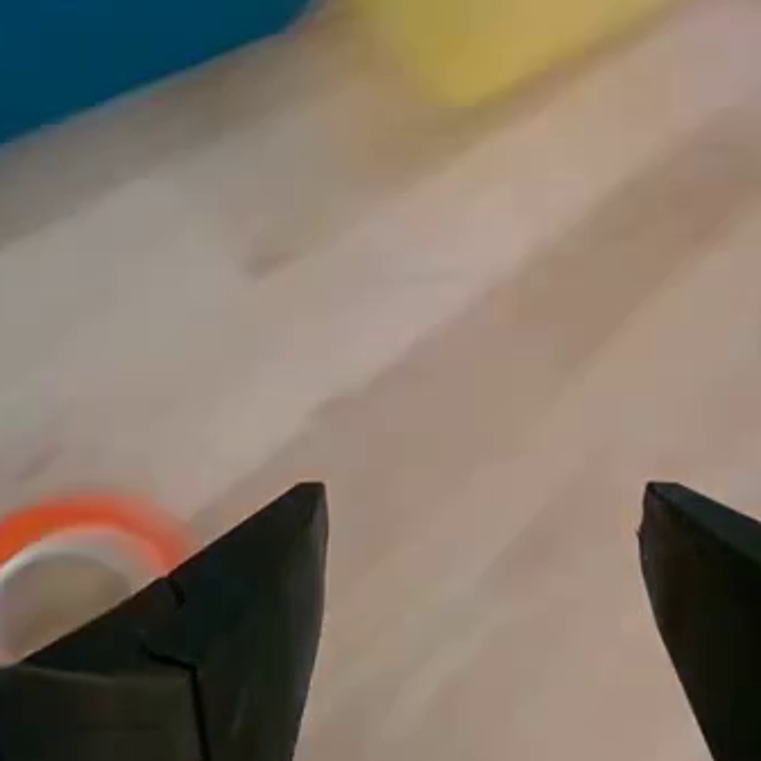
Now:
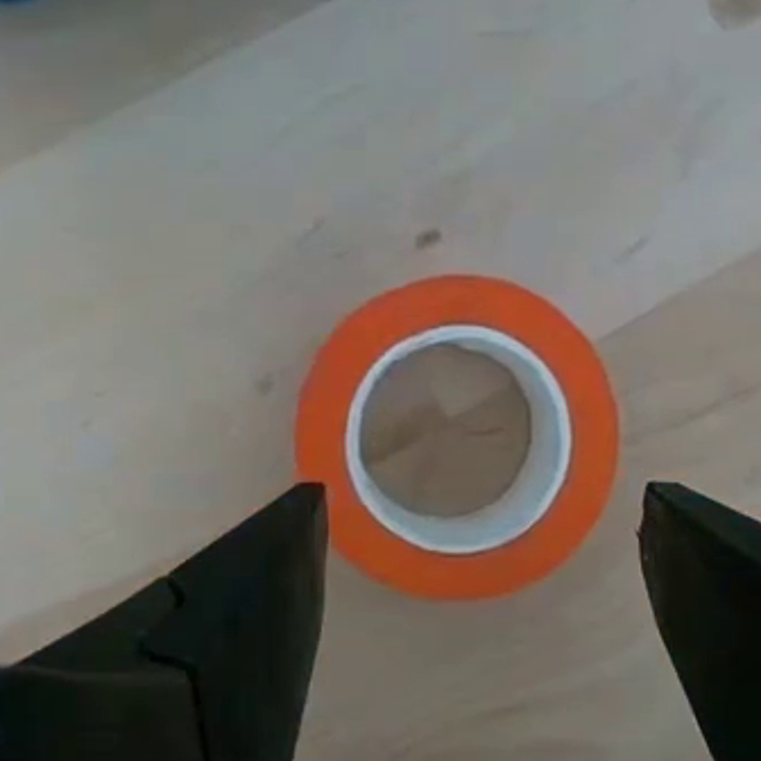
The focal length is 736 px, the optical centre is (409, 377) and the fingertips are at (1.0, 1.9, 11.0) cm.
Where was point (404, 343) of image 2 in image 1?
[22, 559]
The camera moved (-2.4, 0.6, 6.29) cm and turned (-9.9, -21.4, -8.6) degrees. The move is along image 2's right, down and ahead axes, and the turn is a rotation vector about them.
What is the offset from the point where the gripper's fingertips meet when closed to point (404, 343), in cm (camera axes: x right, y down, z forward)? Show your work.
Same point in image 1: (22, 559)
Lens distortion: small
With the camera's turn undone = (22, 559) rotated by (9.9, 21.4, 8.6) degrees = (321, 382)
Disparity in x = 321 − 404 = -83 px
Pixels from centre = 321 − 409 = -88 px
Depth = (focal length × move right − pixels from centre × move ahead) / disparity = (736 × (-2.4) − (-88) × 6.29) / (-83) = (-1766.4 − (-553.52)) / (-83) = -1212.88 / (-83) = 14.6 cm
Right of the camera = (x − centre x) × depth / focal length = (404 − 409) × 14.6 / 736 = -0.1 cm
Down from the camera = (y − centre y) × depth / focal length = (343 − 377) × 14.6 / 736 = -0.7 cm
From the fingertips = (right, down, depth) − fingertips = (-0.1, -0.7, 14.6) − (1.0, 1.9, 11.0) = (-1.1, -2.6, 3.6) cm
Between the fingers? no
